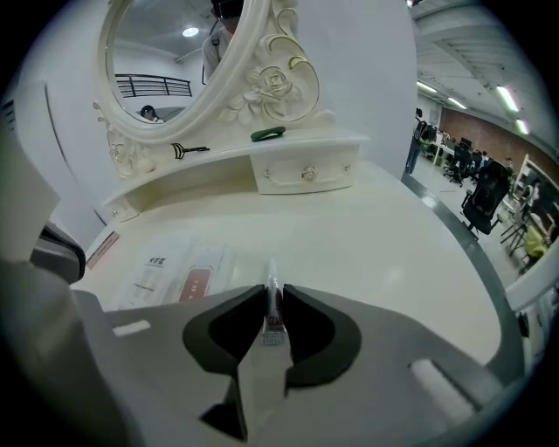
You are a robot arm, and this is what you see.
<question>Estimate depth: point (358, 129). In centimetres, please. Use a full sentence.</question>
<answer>Looking through the camera, point (358, 129) is about 25.0 cm away.</answer>
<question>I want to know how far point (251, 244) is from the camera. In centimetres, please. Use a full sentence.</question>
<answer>Point (251, 244) sits 15.4 cm from the camera.</answer>
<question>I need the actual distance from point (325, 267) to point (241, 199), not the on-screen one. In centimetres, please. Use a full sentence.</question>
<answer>Point (241, 199) lies at a distance from point (325, 267) of about 18.3 cm.</answer>
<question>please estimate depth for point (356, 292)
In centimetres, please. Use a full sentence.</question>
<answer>Point (356, 292) has a depth from the camera of 9.5 cm.</answer>
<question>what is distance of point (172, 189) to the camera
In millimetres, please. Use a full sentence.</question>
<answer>The distance between the lens and point (172, 189) is 339 mm.</answer>
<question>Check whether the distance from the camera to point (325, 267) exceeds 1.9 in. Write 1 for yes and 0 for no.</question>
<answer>1</answer>
